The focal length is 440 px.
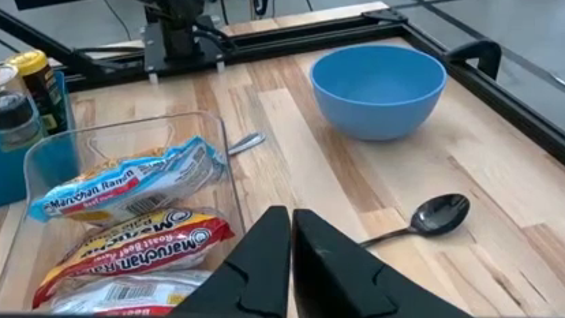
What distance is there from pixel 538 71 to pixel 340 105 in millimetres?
2398

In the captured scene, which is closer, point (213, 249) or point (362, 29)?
point (213, 249)

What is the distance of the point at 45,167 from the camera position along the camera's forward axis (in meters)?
0.459

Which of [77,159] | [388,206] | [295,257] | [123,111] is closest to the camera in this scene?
[295,257]

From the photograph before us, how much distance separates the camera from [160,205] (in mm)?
340

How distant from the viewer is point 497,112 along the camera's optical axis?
0.561 metres

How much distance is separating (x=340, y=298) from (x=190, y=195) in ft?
0.960

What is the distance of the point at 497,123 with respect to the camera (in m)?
0.542

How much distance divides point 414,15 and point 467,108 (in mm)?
2802

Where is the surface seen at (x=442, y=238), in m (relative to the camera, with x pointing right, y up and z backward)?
(0.141, -0.070, -0.406)

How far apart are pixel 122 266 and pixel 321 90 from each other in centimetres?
28.6

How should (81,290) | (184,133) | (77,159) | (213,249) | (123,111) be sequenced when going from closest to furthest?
1. (81,290)
2. (213,249)
3. (77,159)
4. (184,133)
5. (123,111)

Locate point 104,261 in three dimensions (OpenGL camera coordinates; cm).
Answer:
(-12.2, -7.0, -29.5)

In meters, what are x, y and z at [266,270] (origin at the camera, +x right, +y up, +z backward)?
(-0.003, -0.018, -0.072)

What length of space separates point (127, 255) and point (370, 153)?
302 millimetres

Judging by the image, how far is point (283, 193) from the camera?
464 millimetres

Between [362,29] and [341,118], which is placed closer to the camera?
[341,118]

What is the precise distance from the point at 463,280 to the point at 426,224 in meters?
0.056

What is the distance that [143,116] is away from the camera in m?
0.601

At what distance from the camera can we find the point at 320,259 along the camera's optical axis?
78mm

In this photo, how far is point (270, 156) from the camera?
0.514m

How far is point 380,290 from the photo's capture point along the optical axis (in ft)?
0.217

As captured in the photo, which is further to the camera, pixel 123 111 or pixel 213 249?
pixel 123 111
